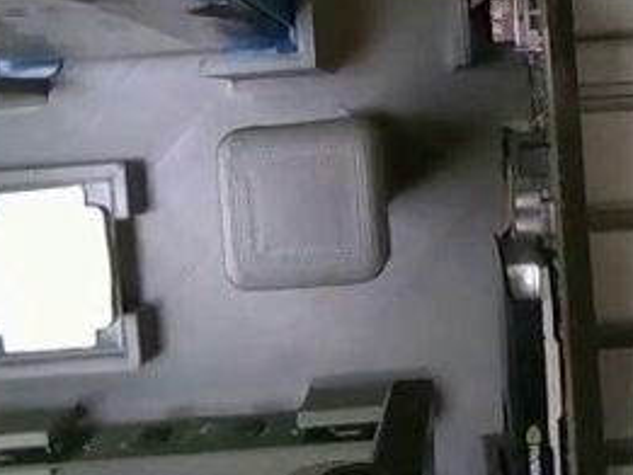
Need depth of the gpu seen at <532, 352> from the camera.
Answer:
234 mm
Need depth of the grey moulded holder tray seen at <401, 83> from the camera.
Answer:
304 mm
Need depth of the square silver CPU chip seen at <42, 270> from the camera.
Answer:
312 mm
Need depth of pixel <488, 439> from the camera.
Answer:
311 mm
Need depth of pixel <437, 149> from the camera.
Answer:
305 mm
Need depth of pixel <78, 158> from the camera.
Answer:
321 mm
